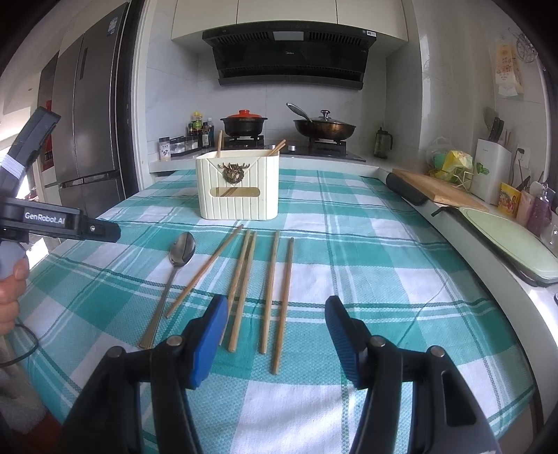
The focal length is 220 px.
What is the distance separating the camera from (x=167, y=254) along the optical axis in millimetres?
311

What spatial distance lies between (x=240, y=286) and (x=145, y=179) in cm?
89.8

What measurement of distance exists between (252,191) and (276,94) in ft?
3.695

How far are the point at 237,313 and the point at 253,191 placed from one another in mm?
246

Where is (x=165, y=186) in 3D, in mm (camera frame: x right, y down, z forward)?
(-389, -194, 669)

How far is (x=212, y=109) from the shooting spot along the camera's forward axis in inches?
47.63

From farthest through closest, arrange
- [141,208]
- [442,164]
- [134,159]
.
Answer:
[134,159]
[442,164]
[141,208]

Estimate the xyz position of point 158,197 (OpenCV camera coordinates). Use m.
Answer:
(-0.351, -0.134, 0.566)

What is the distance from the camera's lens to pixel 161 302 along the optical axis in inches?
8.69

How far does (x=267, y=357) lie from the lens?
0.172 meters

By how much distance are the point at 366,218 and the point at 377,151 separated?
96.3 cm

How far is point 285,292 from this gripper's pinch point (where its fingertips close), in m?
0.121

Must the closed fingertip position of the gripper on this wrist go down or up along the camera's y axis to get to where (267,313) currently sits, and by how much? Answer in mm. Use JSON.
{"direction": "down", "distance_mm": 38}

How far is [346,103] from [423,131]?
23.28 inches

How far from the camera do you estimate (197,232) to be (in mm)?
379

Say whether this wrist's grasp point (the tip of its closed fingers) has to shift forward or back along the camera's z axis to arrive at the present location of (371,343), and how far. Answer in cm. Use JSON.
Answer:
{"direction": "back", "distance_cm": 5.8}

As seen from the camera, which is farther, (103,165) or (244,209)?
(103,165)

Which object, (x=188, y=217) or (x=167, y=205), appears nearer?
(x=188, y=217)

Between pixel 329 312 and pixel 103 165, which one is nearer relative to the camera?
pixel 329 312

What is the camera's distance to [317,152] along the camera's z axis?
970 millimetres

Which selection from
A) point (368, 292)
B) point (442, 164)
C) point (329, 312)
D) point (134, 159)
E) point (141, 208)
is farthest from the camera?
point (134, 159)

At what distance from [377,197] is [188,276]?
55.2cm

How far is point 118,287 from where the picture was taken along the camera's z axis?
9.18 inches

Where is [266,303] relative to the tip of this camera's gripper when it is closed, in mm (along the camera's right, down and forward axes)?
(-11, 31, 98)

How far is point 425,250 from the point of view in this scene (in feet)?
1.078

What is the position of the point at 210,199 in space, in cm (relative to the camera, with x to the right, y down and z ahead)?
(-12.7, -8.3, 40.0)

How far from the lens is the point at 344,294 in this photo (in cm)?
24.4
